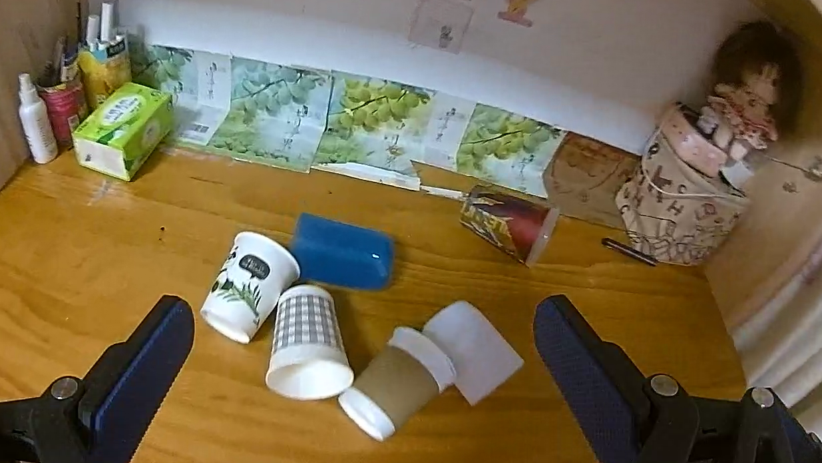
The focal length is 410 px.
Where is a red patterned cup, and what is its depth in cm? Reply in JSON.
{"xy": [509, 223], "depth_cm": 45.8}
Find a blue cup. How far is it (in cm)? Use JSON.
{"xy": [343, 260], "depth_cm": 39.6}
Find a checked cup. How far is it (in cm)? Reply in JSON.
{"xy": [307, 343], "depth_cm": 29.9}
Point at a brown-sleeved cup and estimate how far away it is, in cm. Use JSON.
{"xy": [399, 383], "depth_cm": 29.4}
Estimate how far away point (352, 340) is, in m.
0.376
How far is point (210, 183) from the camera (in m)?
0.497
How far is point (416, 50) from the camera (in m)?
0.530
